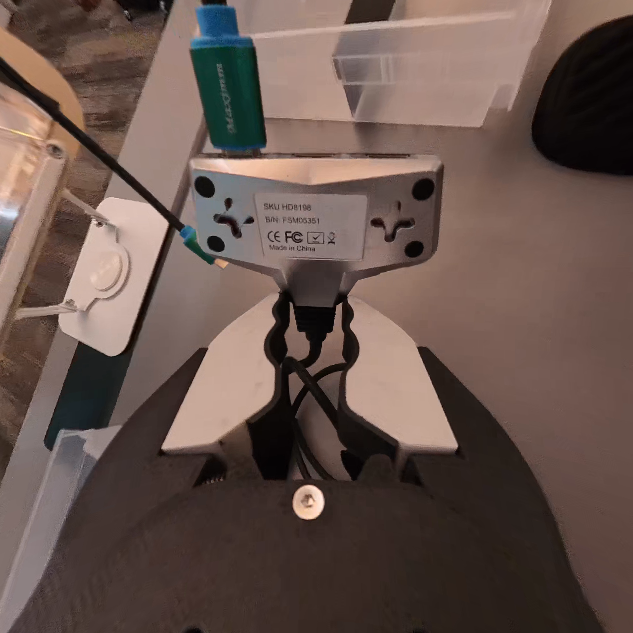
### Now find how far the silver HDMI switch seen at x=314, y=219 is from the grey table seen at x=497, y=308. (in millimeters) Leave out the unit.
212

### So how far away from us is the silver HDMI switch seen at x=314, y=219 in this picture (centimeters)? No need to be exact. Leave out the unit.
9

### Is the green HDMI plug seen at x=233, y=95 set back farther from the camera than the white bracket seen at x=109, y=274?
No

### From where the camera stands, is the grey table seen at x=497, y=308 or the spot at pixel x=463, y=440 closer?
spot at pixel x=463, y=440

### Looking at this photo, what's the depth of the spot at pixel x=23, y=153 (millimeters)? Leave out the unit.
238

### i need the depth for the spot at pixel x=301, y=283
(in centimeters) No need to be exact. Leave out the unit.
12

